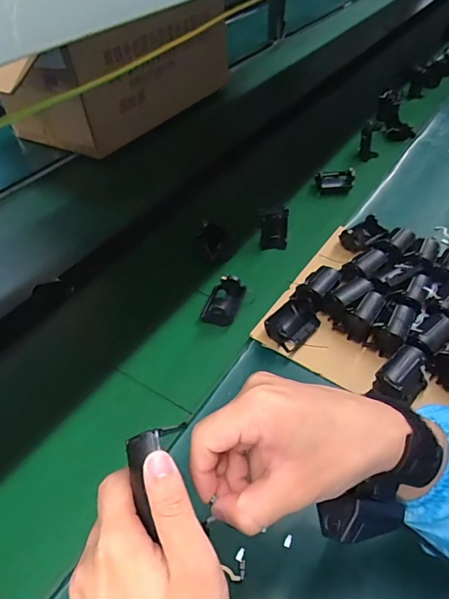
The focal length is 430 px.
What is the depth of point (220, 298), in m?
0.63
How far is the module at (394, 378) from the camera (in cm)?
52.8
